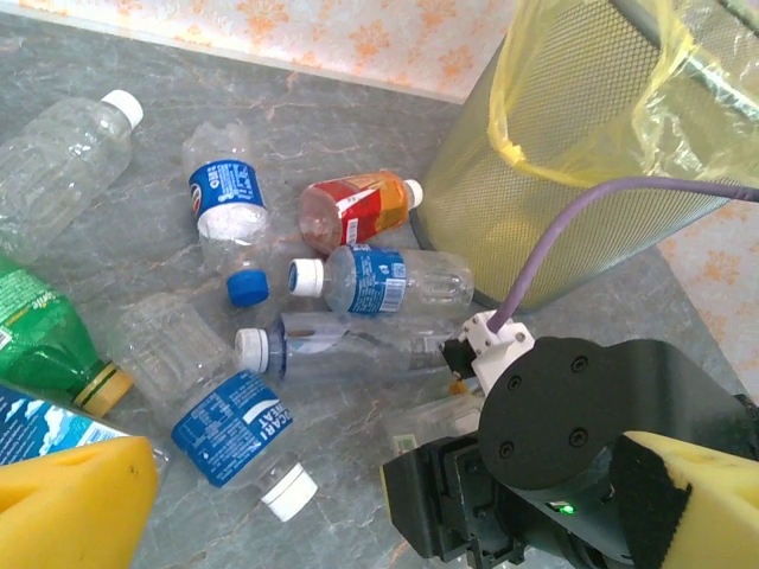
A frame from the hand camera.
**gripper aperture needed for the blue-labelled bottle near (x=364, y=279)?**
Probably around 0.053 metres.

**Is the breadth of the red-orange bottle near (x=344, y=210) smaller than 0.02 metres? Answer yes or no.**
No.

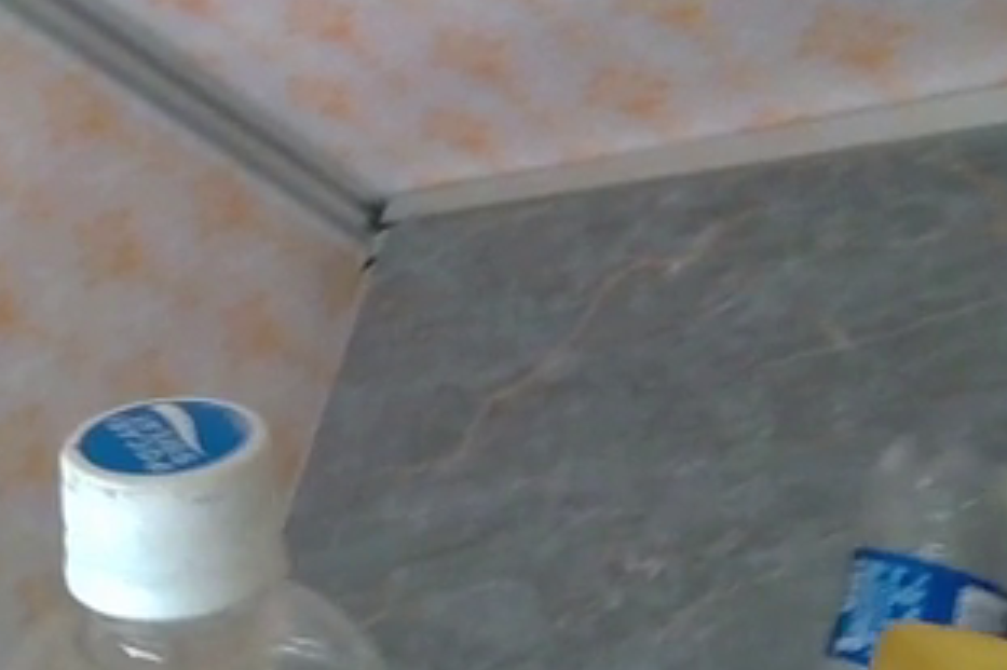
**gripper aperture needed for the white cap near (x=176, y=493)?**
Probably around 0.030 metres.

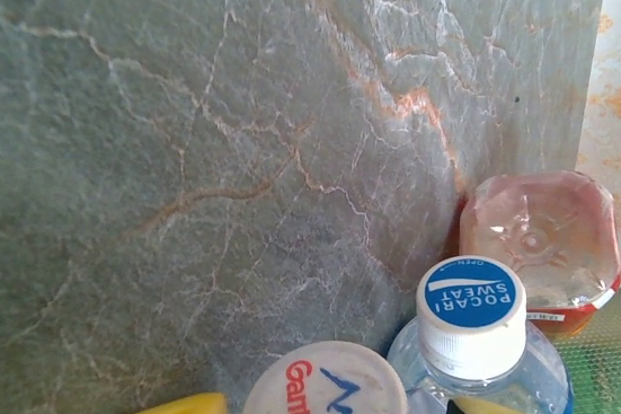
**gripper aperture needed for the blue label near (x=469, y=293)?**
Probably around 0.024 metres.

